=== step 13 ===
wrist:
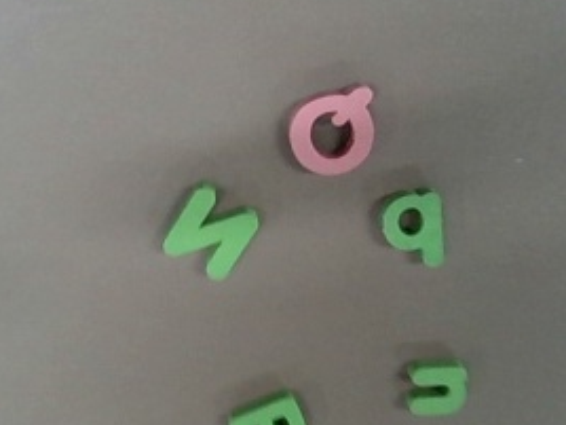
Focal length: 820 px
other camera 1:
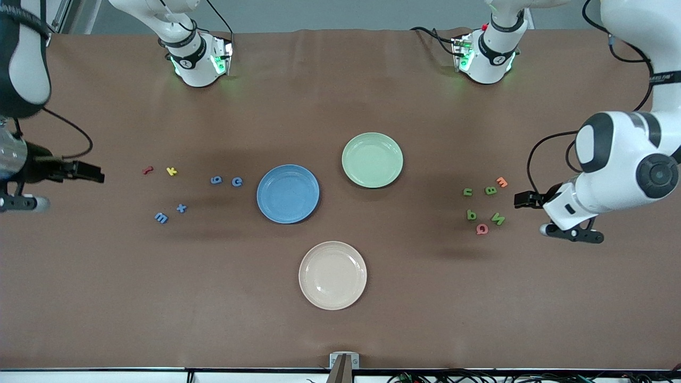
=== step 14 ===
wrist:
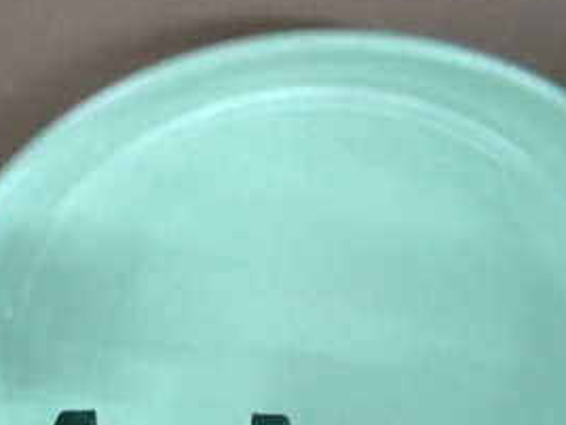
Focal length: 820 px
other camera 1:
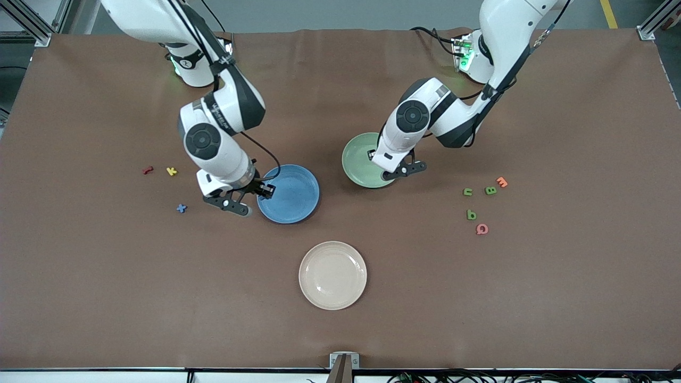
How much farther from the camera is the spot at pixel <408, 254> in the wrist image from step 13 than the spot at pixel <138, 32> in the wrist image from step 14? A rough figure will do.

163mm

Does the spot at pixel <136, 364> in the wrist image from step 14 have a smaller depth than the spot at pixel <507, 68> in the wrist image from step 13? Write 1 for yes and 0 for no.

1

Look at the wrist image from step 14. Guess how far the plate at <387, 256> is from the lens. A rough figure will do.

around 211mm

